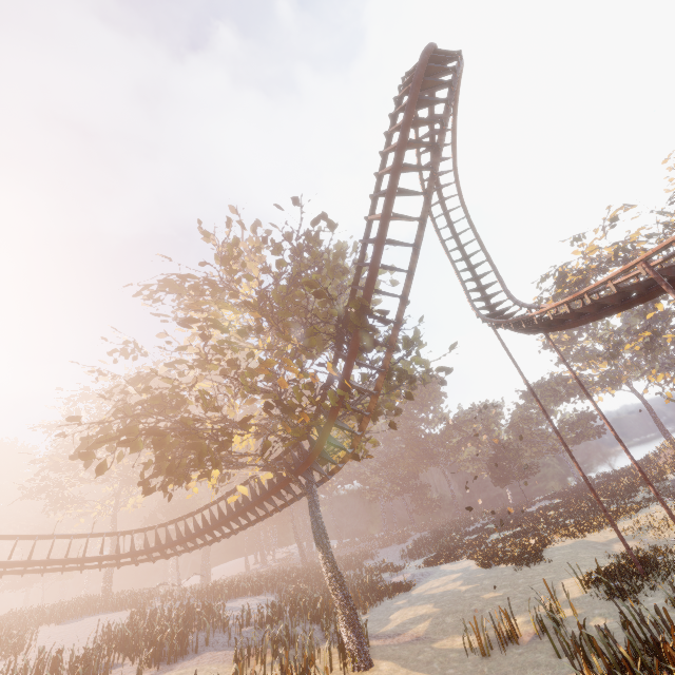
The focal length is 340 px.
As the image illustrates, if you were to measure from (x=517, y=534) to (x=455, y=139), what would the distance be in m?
31.5

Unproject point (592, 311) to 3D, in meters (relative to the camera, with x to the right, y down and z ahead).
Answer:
(9.23, -0.94, 12.23)

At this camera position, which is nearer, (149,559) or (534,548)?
(534,548)

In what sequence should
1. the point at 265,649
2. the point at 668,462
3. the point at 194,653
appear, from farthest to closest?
the point at 668,462
the point at 194,653
the point at 265,649

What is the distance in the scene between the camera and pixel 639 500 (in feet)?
92.4

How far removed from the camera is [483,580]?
19.5 m

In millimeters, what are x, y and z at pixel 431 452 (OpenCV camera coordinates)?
(16502, 20189, 59000)

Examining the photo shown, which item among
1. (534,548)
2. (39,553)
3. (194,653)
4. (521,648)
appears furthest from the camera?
(39,553)

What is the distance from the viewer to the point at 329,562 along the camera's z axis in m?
13.6

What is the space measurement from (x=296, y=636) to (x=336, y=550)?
6725 centimetres

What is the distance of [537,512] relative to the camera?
3772 centimetres

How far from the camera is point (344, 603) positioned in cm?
1286

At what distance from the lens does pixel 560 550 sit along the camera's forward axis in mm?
20922

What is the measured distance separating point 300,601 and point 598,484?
42.8 meters

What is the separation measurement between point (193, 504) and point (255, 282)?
44124 mm

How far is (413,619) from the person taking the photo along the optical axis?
16.8 meters

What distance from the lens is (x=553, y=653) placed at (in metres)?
10.2

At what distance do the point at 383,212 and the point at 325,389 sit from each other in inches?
271

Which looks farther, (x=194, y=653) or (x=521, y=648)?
(x=194, y=653)

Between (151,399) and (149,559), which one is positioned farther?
(149,559)

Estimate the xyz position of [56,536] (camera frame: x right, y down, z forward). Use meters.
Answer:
(-17.54, 12.41, 21.06)

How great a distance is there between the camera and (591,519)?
24094mm

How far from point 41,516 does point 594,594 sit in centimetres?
7540
